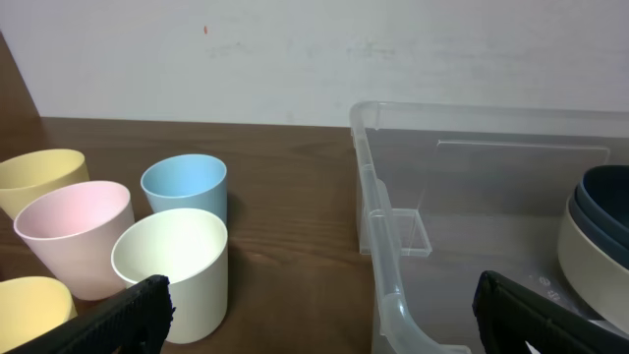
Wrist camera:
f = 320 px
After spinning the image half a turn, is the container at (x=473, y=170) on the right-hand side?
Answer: no
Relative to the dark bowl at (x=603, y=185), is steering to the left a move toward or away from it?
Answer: away from
